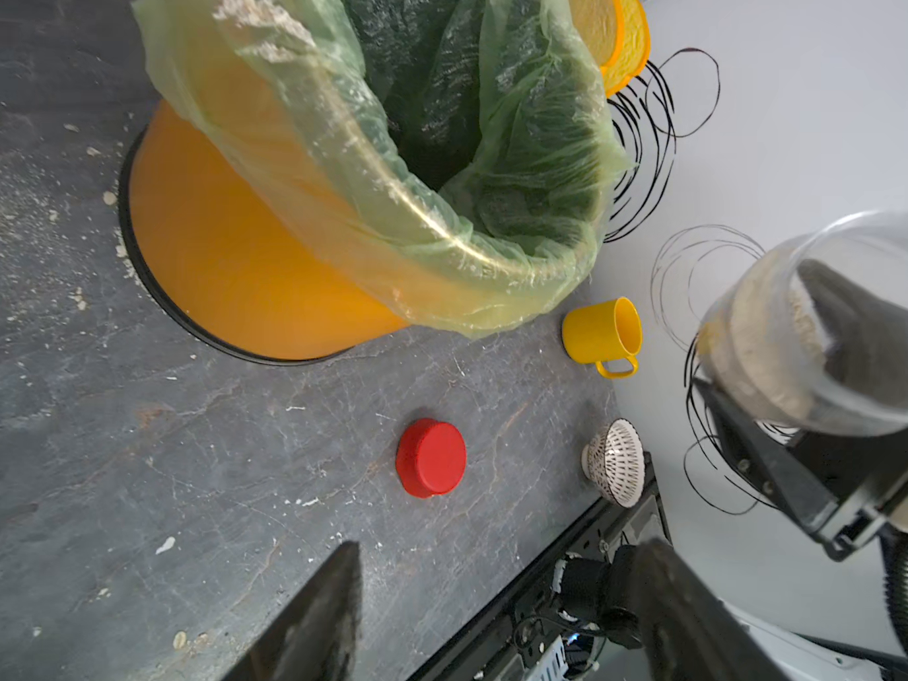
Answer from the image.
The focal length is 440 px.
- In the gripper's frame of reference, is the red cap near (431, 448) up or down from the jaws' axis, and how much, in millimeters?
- Move the gripper 229 mm down.
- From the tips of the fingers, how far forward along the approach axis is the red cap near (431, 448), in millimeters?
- 264 mm more.
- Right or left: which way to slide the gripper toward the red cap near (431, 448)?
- Looks like left.
